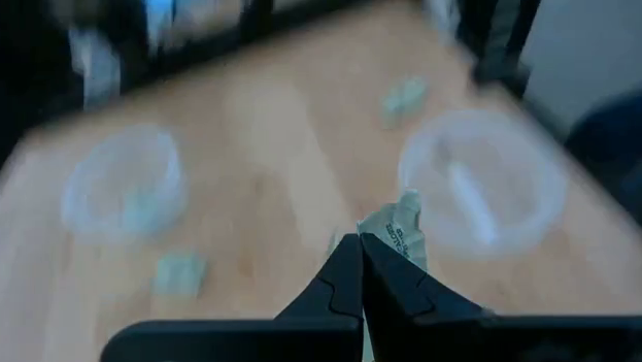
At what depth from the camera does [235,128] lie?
390 millimetres

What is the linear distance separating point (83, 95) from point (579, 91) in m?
1.414

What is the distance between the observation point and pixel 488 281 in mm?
241

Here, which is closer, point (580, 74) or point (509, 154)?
point (509, 154)

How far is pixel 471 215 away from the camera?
10.70 inches

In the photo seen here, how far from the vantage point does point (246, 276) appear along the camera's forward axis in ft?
0.926

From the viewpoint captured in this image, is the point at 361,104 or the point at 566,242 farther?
the point at 361,104

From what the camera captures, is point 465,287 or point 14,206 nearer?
point 465,287

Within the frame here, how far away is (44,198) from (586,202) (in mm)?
547

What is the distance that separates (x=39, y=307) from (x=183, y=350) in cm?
37.8

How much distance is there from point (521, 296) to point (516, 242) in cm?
4.1

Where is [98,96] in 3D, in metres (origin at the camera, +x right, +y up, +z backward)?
(-0.304, 0.115, -0.457)

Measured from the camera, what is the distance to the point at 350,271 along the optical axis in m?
0.077

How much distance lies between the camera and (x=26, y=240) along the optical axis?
1.166ft

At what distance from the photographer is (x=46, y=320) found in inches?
11.69

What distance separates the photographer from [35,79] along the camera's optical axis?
18.9cm

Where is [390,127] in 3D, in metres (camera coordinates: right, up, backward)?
(0.071, 0.055, -0.343)

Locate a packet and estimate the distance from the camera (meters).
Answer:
[398, 233], 0.112 meters
